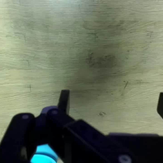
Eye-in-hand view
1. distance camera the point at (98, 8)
0.339 metres
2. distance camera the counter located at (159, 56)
0.396 metres
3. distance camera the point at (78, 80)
0.404 metres
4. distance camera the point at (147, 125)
0.487 metres
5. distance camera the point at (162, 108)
0.154 metres
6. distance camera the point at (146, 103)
0.453 metres
